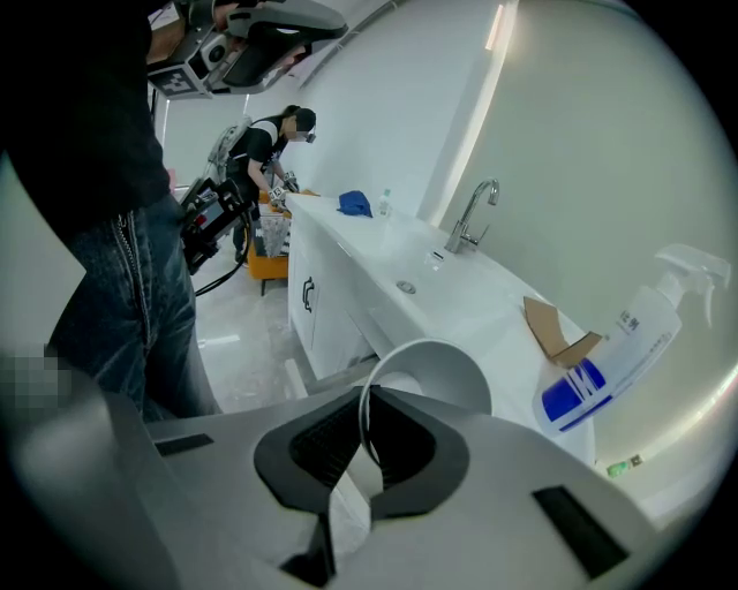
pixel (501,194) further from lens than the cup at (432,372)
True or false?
True.
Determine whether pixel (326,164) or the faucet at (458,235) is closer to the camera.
The faucet at (458,235).
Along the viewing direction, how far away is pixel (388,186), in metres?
About 0.839m.
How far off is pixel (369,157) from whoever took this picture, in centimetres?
About 91.6cm.
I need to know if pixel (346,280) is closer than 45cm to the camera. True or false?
True.
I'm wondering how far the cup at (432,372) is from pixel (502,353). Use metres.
About 0.190m.
